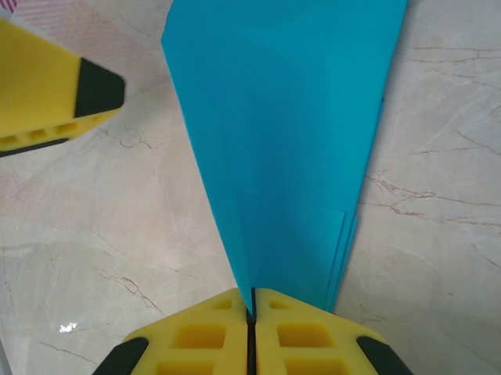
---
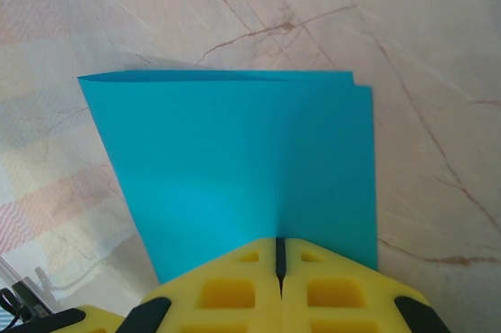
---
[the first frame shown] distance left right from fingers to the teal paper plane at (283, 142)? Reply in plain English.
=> Centering the tool tip on the teal paper plane at (283, 142) calls for a sideways translation of 1.1 centimeters to the right.
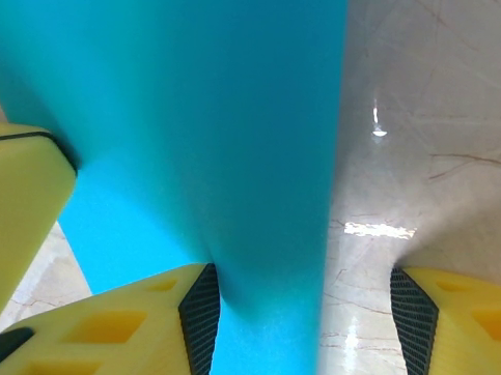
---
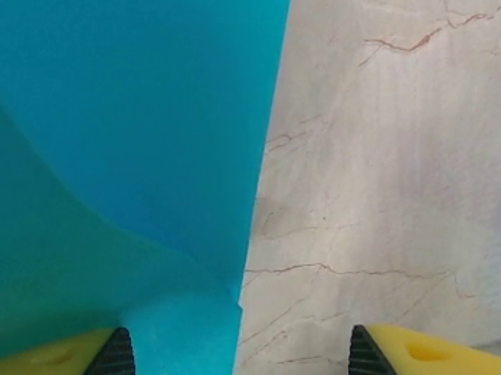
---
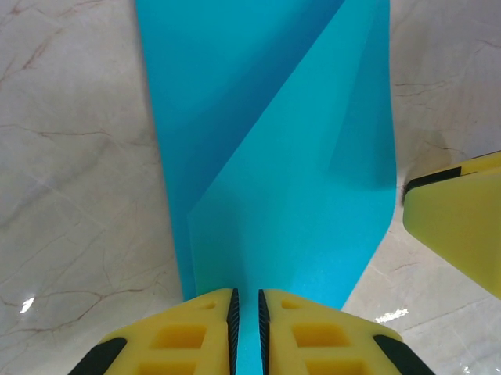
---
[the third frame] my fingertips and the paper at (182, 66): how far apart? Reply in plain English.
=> Distance from the fingertips to the paper at (182, 66): 5.5 centimeters.
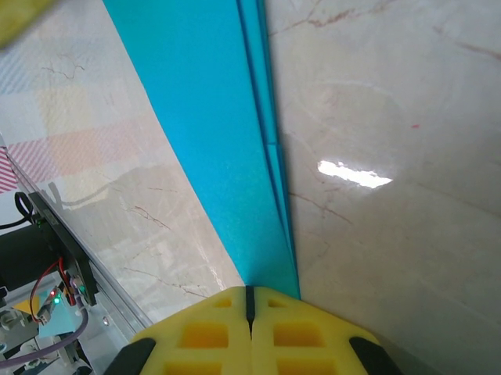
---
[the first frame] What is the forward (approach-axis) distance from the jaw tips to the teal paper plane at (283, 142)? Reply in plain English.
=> Depth-wise, along the approach, the teal paper plane at (283, 142) lies in front of the fingers by 3.9 centimeters.
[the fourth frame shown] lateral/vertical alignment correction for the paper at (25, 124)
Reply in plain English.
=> The gripper is lined up with the paper at (25, 124) once it moves 2.6 centimeters to the left and 4.3 centimeters up.
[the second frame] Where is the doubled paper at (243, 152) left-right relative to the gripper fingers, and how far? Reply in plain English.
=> The lateral move that lines the hand up with the doubled paper at (243, 152) is 0.9 centimeters to the left.
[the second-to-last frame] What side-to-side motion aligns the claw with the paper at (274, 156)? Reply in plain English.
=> The side offset from the fingertips to the paper at (274, 156) works out to 0.9 centimeters to the right.
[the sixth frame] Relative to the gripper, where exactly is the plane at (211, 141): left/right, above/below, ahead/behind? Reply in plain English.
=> The fingertips will meet the plane at (211, 141) after a gripper-frame move of 1.1 centimeters to the left, 4.8 centimeters up and 0.9 centimeters forward.
